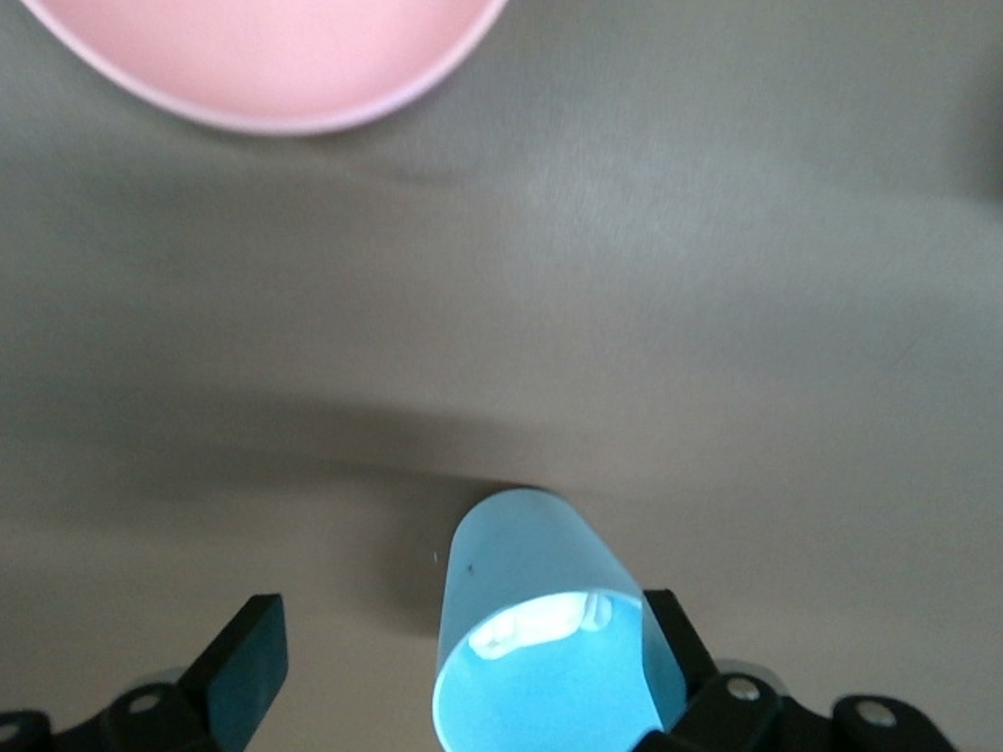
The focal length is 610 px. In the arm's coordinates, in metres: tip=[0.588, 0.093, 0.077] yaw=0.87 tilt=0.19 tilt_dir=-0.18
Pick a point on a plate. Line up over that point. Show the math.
Plate: at (253, 66)
Where the gripper would land: (456, 473)
Gap right in the picture ≈ -0.055 m
Gap up in the picture ≈ 0.142 m
Picture right, in the arm's axes = (cos(yaw), sin(yaw)) = (cos(0.87), sin(0.87)) = (0.645, 0.764)
Picture up, in the arm's axes = (-sin(yaw), cos(yaw)) = (-0.764, 0.645)
Move = gap right × picture right + gap up × picture up = -0.055 × (0.645, 0.764) + 0.142 × (-0.764, 0.645) = (-0.144, 0.050) m
Target = tip + move = (0.588, 0.093) + (-0.144, 0.050) = (0.444, 0.143) m
Distance to move = √((-0.144)² + 0.050²) = 0.152 m
Lined up before the move (within 0.02 m)? 0.152 ≥ 0.02, so no
